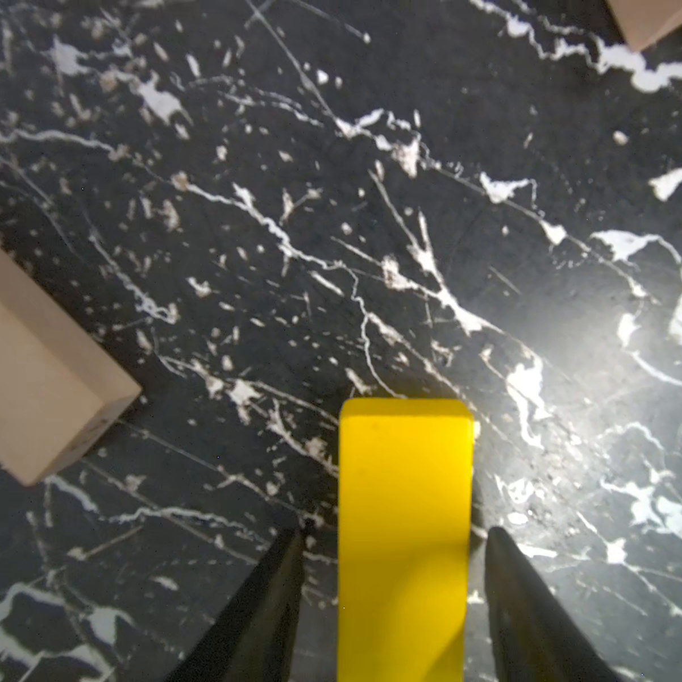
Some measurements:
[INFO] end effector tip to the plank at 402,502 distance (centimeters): 3
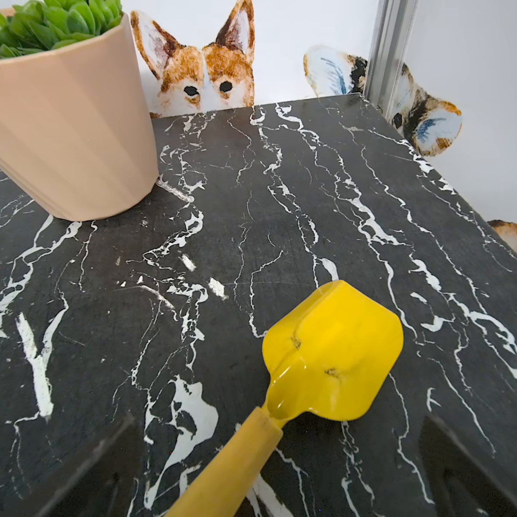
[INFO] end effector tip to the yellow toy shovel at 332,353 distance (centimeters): 6
